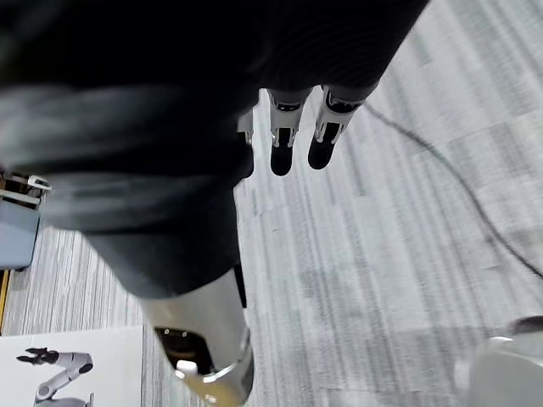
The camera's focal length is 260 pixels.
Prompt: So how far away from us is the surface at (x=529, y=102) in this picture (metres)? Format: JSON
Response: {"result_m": 0.489}

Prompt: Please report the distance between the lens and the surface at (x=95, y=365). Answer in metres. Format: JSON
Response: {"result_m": 0.789}

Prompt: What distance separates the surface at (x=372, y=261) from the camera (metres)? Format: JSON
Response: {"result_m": 0.567}

